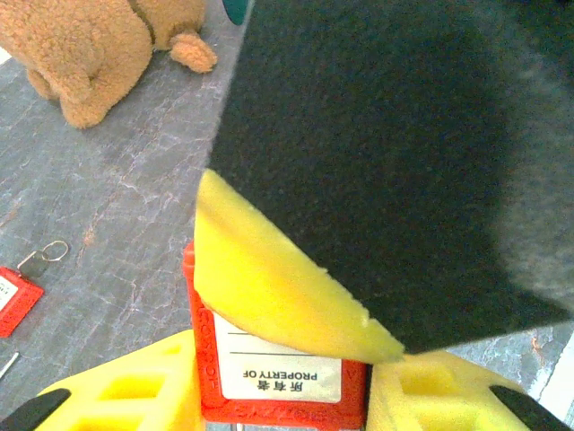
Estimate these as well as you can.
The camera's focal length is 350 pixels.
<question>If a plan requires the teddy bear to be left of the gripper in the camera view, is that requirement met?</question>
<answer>yes</answer>
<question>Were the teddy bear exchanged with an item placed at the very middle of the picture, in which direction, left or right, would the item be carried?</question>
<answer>left</answer>
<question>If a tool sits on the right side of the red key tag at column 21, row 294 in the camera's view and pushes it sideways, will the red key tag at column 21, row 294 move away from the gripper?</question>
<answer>yes</answer>
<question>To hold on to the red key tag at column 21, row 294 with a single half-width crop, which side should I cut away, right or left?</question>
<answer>right</answer>
